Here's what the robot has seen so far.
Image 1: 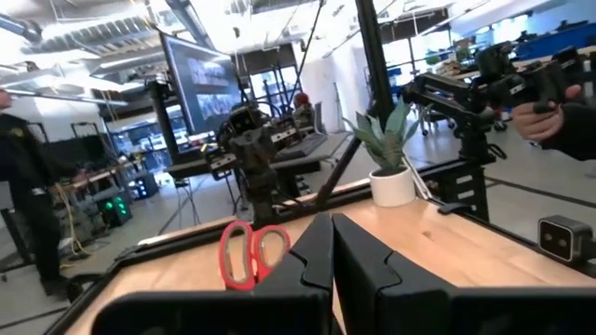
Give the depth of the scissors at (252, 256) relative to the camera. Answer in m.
0.3 m
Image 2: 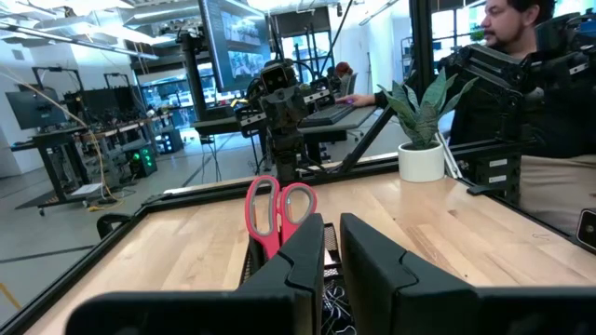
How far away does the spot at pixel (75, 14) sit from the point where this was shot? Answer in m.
4.6 m
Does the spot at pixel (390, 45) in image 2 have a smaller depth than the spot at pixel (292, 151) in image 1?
no
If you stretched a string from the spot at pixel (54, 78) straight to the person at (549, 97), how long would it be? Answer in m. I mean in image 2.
5.7 m
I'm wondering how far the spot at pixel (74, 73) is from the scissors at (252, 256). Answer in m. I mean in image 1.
6.0 m
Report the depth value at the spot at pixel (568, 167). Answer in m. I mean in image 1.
2.6 m
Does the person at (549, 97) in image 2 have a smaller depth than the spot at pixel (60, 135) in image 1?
yes
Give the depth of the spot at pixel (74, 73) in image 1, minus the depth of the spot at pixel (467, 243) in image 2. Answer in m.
4.4 m
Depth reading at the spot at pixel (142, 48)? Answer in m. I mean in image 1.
4.9 m
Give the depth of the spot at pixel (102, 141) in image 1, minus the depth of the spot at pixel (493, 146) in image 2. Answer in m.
4.0 m
